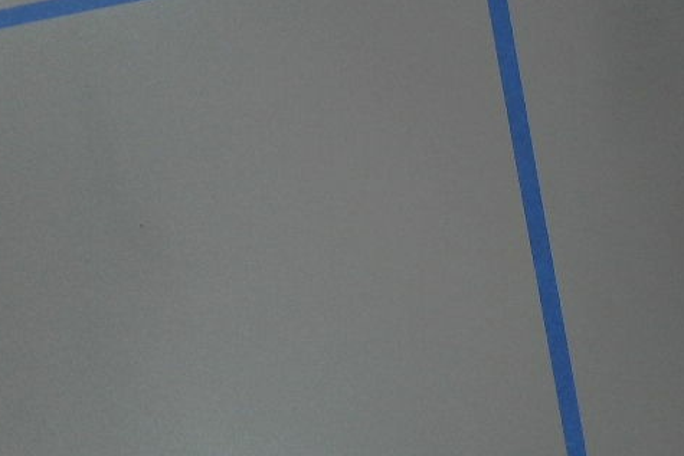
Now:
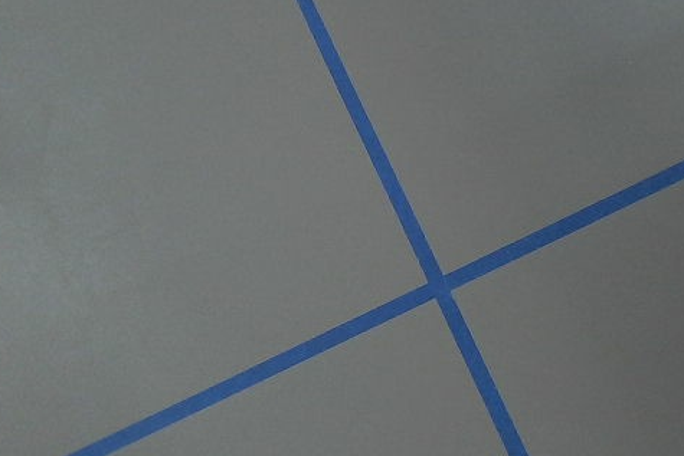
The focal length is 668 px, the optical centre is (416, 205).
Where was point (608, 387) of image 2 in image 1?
[632, 76]
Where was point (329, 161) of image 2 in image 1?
out of view
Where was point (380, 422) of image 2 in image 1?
[381, 52]
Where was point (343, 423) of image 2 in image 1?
[340, 43]
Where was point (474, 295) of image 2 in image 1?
out of view
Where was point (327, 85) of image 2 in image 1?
out of view
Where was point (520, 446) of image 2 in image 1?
[521, 113]
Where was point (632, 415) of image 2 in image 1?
[648, 110]
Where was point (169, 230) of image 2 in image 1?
out of view
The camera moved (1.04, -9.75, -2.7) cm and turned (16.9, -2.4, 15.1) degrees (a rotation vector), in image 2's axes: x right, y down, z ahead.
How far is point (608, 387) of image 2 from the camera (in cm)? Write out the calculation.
Match in image 1: (632, 76)
Lens distortion: small
With the camera's turn undone = (632, 76) rotated by (-16.9, 2.4, -15.1) degrees = (642, 217)
Parallax in y = 217 - 387 = -170 px
Pixels from centre = 217 - 205 = 12 px
Depth = (focal length * move down - pixels from centre * move ahead) / parallax = (668 * (-9.75) - 12 * (-2.7)) / (-170) = (-6513 - (-32.4)) / (-170) = -6480.6 / (-170) = 38.1 cm
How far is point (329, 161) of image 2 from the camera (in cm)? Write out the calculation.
Match in image 1: out of view, so can't triangulate
Depth ~ 43.1 cm
